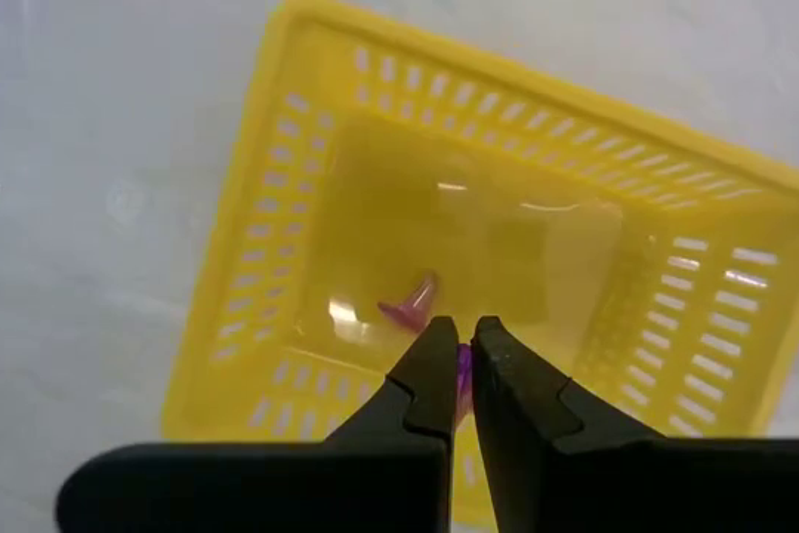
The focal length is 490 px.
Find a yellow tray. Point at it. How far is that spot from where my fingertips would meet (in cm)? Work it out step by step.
Where the fingertips would meet: pixel (473, 346), depth ≈ 10.9 cm
Yellow tray: pixel (605, 228), depth ≈ 17.5 cm
Ahead = object depth − fingertip depth = 17.5 − 10.9 = 6.6 cm
Right of the fingertips ≈ 5.5 cm
Down from the fingertips ≈ -3.1 cm
Total distance = √(ahead² + right² + down²) = √(6.6² + 5.5² + (-3.1)²) = 9.1 cm
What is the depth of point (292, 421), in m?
0.139
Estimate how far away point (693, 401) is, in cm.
15.1
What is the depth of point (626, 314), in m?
0.180
